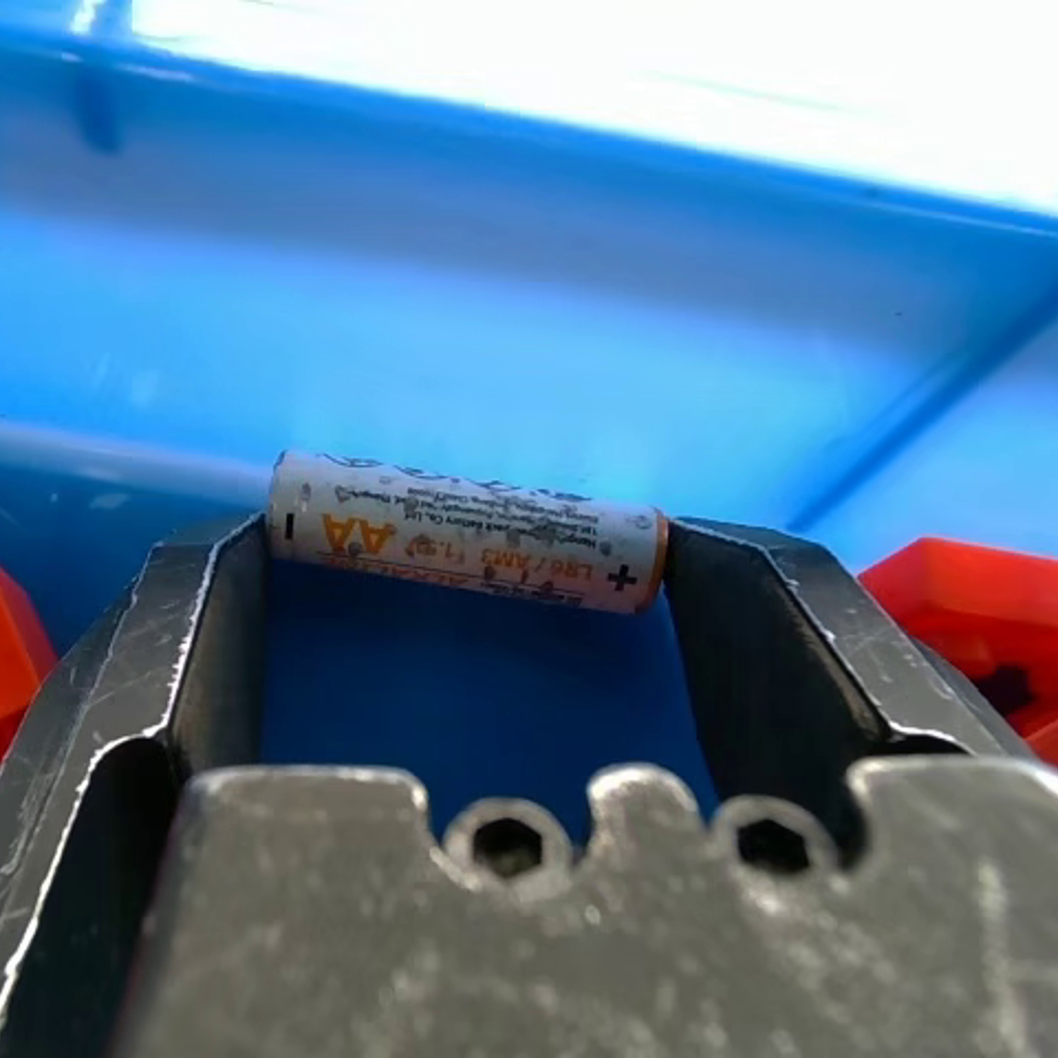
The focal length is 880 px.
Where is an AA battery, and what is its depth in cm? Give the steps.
Position in the image: (466, 558)
Edges: (268, 501), (662, 564)
Size in the image = √((662 − 268)² + (564 − 501)²) = 399 px
Actual size ≈ 4.6 cm
Distance from the camera = focal length × actual size / size in the image = 880 × 4.6 / 399 = 10.1 cm
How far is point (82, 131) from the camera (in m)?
0.070
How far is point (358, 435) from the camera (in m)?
0.107
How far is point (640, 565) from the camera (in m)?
0.101
